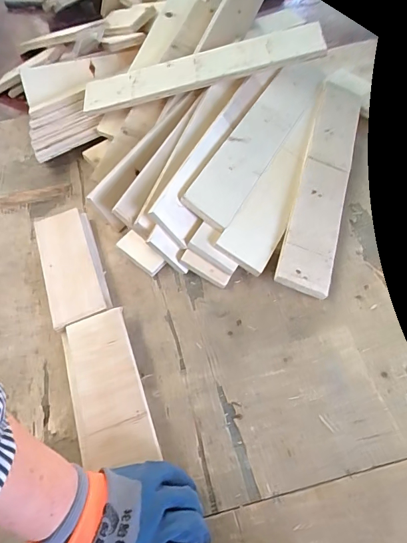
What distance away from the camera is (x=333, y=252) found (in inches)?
20.54

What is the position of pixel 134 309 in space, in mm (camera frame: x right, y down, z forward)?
(-94, 51, 536)

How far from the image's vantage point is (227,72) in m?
0.599

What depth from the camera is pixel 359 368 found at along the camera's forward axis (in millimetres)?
451

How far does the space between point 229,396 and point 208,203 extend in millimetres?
243

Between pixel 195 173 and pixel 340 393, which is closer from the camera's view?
pixel 340 393

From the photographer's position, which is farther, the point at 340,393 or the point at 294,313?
the point at 294,313

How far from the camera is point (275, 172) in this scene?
1.857 feet

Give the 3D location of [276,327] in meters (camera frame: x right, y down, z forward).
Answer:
(0.093, 0.070, 0.496)

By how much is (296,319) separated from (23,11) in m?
1.157

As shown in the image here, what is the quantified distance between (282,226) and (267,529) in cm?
34.8

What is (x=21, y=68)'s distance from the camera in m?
0.804

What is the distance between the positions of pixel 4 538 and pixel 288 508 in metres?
0.289

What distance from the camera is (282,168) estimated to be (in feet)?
1.870

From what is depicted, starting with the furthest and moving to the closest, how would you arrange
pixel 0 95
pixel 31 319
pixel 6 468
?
pixel 0 95 → pixel 31 319 → pixel 6 468

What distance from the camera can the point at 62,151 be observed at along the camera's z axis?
0.703 meters

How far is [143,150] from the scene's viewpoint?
0.590m

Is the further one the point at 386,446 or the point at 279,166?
the point at 279,166

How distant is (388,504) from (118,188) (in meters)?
0.499

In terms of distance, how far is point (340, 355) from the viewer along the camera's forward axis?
0.460 meters

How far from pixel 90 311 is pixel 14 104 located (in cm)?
65.4

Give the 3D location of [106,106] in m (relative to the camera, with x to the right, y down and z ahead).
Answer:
(-0.161, -0.273, 0.653)

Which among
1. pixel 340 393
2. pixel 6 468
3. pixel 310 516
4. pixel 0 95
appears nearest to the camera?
pixel 6 468
